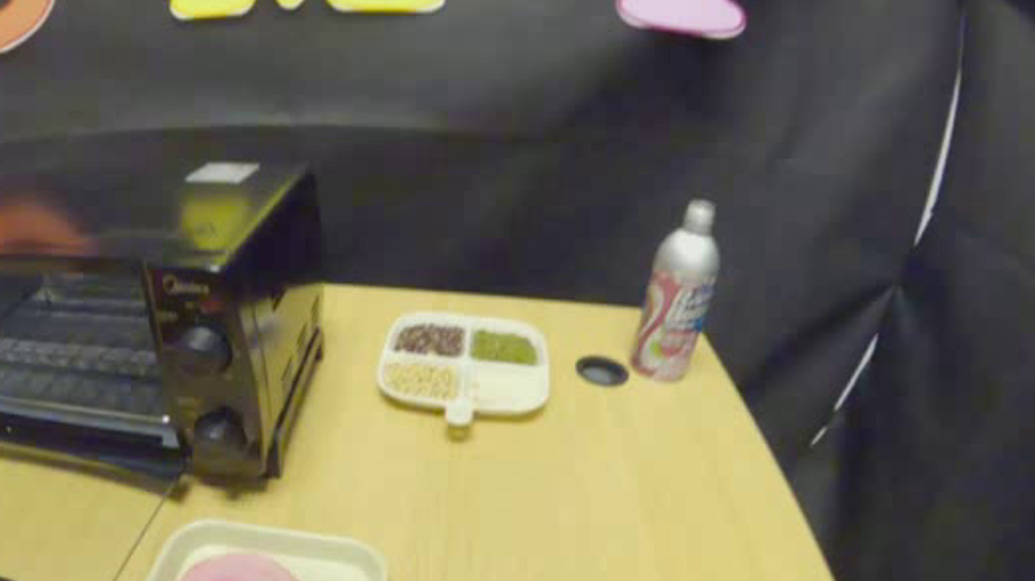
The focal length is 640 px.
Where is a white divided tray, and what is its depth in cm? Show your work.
Pixel: (490, 385)
Edge pixels: (376, 361), (550, 379)
Apparent size = √((550 − 376)² + (379 − 361)²) = 175 px
True size ≈ 16.1 cm
Distance = focal length × true size ÷ apparent size = 640 × 16.1 ÷ 175 = 58.9 cm
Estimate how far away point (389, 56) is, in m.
0.668
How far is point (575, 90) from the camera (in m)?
0.668
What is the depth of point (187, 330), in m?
0.365
